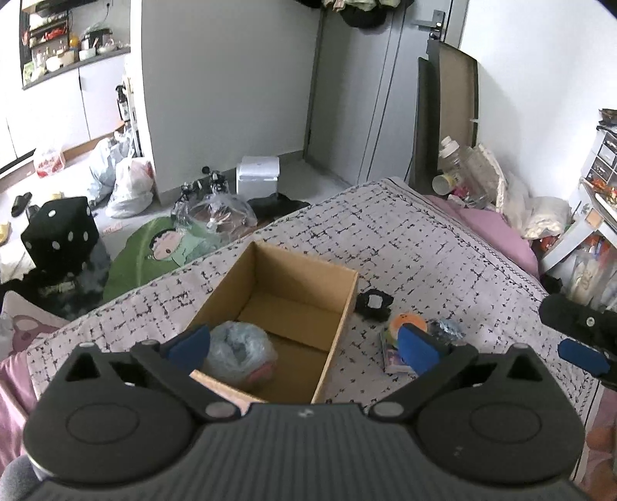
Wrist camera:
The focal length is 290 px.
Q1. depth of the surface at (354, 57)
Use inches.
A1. 44.4 in

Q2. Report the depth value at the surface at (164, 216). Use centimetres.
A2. 121.9 cm

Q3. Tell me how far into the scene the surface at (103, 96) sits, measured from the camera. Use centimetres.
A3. 152.5 cm

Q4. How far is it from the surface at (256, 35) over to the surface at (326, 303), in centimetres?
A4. 126.6 cm

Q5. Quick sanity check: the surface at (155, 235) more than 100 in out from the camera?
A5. No

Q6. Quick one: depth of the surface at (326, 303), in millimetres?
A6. 409 mm

